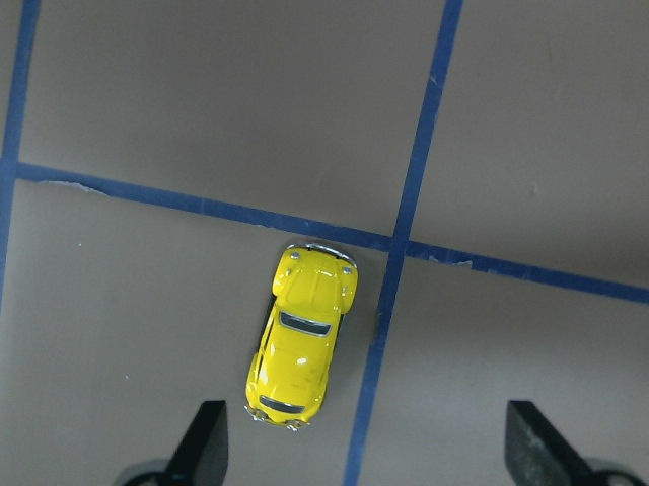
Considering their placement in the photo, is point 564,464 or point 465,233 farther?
point 465,233

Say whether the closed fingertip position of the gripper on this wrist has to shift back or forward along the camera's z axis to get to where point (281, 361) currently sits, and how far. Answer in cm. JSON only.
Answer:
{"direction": "forward", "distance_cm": 9.0}

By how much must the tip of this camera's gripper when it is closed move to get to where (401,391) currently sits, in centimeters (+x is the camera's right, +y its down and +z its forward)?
(3.2, 3.3, 12.6)

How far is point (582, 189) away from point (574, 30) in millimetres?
88

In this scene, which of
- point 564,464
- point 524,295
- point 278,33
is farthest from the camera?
point 524,295

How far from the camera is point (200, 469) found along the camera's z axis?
11.6 centimetres

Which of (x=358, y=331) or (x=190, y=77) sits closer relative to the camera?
(x=190, y=77)

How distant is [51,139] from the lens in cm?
26.5

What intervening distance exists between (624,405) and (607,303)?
0.07 metres

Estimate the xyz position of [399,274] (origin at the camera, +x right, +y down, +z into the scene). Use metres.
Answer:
(0.041, 0.019, 0.277)

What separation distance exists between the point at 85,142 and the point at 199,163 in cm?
6.5

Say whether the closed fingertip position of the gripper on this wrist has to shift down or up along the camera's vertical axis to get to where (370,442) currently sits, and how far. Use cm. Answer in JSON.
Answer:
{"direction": "down", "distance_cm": 6.7}

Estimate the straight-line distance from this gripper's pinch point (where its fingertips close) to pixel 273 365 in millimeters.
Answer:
101

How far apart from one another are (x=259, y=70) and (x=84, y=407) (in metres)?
0.23

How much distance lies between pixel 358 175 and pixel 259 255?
0.243 ft

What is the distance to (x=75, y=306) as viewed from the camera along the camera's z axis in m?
0.28

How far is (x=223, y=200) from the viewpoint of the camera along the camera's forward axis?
27.0cm

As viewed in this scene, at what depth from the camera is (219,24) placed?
0.26 meters

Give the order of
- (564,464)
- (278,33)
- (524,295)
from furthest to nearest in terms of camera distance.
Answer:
(524,295)
(278,33)
(564,464)

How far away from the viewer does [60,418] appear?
288 mm

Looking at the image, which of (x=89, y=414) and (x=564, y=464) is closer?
(x=564, y=464)

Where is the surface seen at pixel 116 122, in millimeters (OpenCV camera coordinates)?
(-120, -68, 264)

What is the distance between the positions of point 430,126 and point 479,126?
1.09 inches

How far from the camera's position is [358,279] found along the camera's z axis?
0.28 m

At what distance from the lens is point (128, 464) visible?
293 millimetres

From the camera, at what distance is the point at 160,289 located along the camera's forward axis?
27.7 cm

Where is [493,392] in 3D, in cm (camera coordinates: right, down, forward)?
(10.1, 9.2, 28.7)
